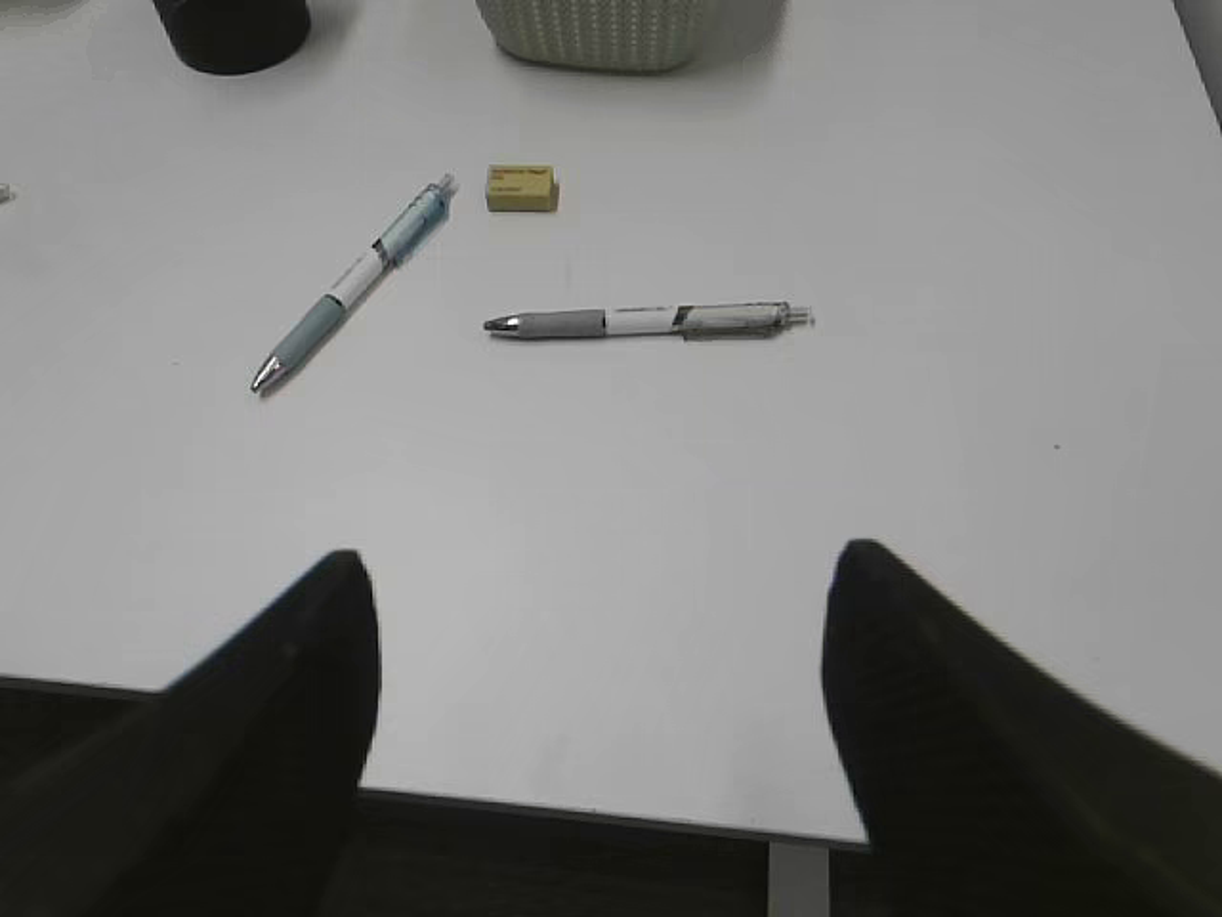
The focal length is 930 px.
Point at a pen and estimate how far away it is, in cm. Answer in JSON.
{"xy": [426, 211], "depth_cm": 45.1}
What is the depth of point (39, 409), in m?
0.400
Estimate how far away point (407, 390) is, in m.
0.402
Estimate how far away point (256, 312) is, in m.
0.426
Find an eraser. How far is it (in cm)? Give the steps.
Location: (520, 190)
Opposite edges: (487, 189), (558, 189)
Span in the image = 558 - 487 = 71 px
Physical span ≈ 3.4 cm
Depth = focal length · physical span / span in the image = 930 · 3.4 / 71 = 44.5 cm
